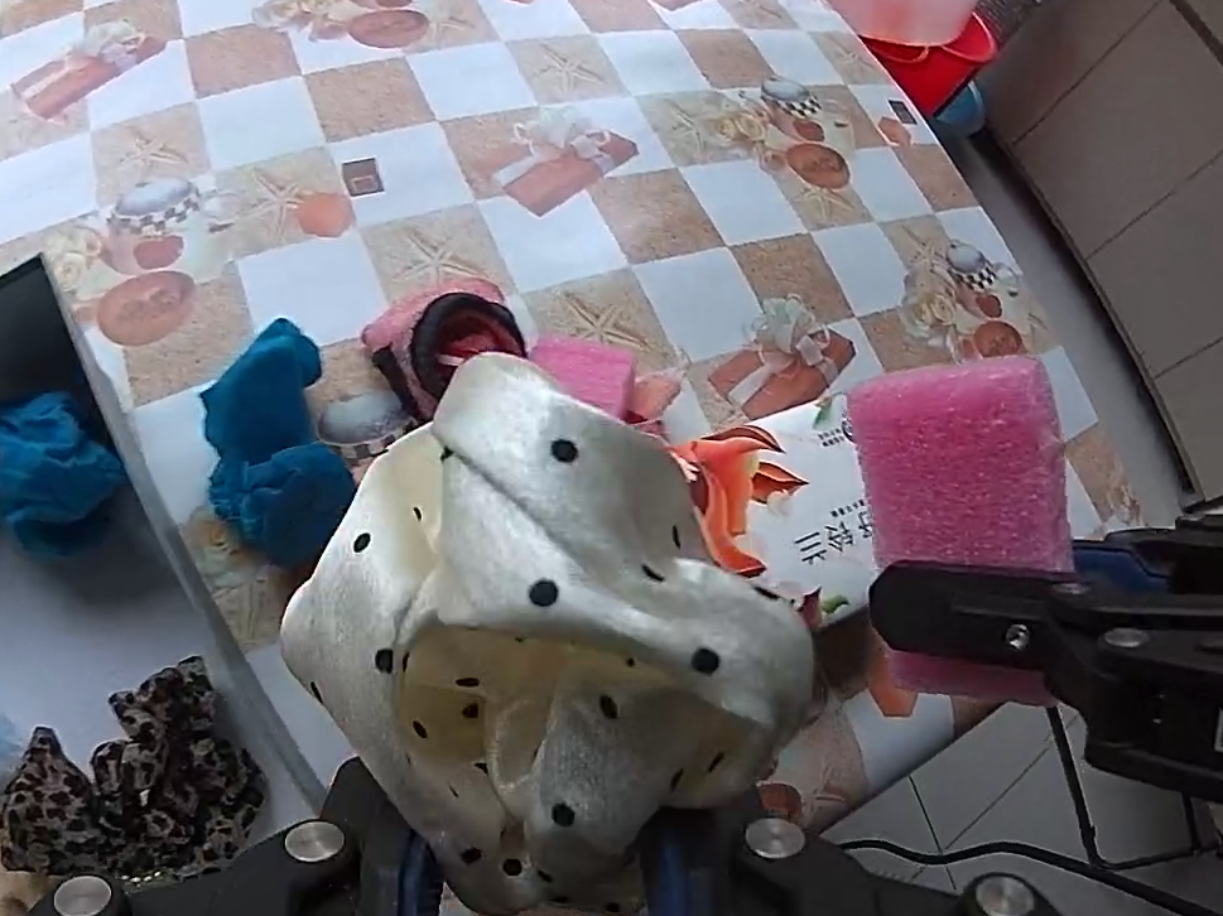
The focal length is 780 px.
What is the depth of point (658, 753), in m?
0.076
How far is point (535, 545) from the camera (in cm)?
7.0
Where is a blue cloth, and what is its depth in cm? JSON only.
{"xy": [49, 472], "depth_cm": 24.0}
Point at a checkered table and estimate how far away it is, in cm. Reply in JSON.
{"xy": [434, 81], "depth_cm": 41.7}
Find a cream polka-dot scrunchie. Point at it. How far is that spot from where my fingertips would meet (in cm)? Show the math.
Where the fingertips would meet: at (538, 700), depth ≈ 13.1 cm
Cream polka-dot scrunchie: at (561, 636), depth ≈ 7.0 cm
Ahead = object depth - fingertip depth = 7.0 - 13.1 = -6.1 cm
Right of the fingertips ≈ 0.2 cm
Down from the fingertips ≈ -2.2 cm
Distance = sqrt(ahead^2 + right^2 + down^2) = sqrt((-6.1)^2 + 0.2^2 + (-2.2)^2) = 6.5 cm
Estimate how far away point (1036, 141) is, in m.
1.251
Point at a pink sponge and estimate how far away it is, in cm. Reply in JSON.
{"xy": [958, 459], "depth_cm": 13.7}
